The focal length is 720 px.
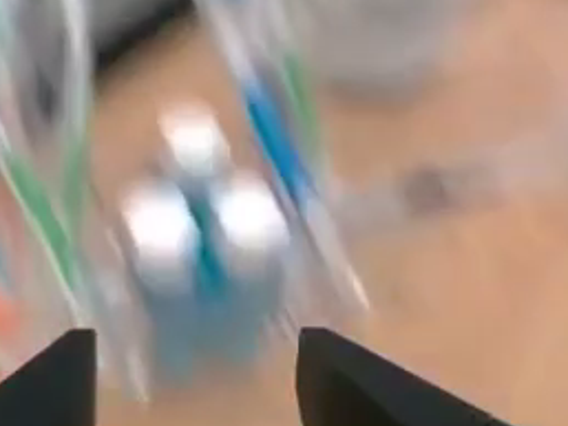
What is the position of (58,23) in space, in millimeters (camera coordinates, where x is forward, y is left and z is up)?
(220, 71, 61)

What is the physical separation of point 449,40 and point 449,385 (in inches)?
7.71

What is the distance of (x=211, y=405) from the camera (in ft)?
0.97

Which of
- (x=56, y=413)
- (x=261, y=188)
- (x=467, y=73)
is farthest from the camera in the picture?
(x=467, y=73)

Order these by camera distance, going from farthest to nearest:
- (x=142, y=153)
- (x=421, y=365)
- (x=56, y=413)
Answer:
(x=142, y=153), (x=421, y=365), (x=56, y=413)

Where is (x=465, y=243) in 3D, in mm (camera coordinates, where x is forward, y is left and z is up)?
(373, -85, -15)

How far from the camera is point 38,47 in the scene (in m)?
0.21

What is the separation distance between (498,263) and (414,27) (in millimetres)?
126

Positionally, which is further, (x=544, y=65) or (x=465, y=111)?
(x=544, y=65)

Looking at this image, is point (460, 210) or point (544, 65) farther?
point (544, 65)

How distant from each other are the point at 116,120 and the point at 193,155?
15.2 centimetres

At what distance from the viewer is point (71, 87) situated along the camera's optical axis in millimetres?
230

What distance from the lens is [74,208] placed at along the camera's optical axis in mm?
234

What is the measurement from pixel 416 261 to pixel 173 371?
0.13m

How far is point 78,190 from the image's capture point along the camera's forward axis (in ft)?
0.77

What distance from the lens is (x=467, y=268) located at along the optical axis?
36.5cm

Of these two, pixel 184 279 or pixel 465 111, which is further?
pixel 465 111

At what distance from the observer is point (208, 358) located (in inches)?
11.95

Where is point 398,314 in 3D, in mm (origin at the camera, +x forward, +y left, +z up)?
(342, -50, -46)

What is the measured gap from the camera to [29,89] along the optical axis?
213 millimetres

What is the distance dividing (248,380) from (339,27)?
0.19m

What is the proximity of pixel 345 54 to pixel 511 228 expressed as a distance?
0.12m

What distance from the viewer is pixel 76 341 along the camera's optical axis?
96 mm
